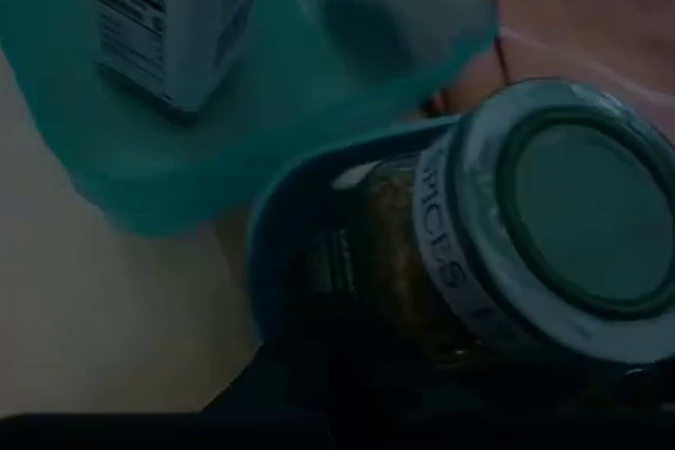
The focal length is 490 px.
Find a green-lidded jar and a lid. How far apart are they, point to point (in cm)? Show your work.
Green-lidded jar: pixel (528, 240), depth ~ 7.7 cm
Lid: pixel (593, 239), depth ~ 8.0 cm
Difference across the image ~ 1.2 cm
Depth difference = 8.0 - 7.7 = 0.3 cm
Total distance = sqrt(difference across the image**2 + depth difference**2) = sqrt(1.2**2 + 0.3**2) = 1.2 cm
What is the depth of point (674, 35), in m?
0.225
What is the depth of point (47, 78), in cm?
17.3
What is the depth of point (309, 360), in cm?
7.3
